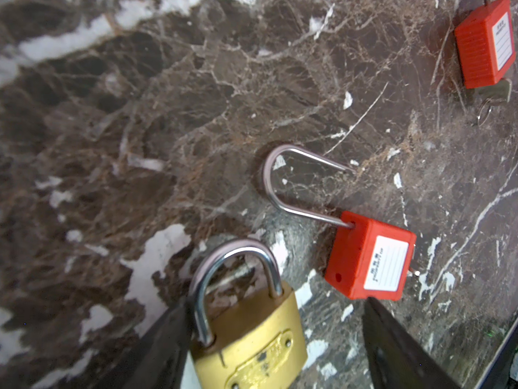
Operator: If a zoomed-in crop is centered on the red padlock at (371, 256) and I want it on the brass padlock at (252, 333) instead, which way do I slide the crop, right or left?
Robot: Left
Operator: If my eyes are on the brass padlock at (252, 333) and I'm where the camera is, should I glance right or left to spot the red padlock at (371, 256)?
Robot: Right
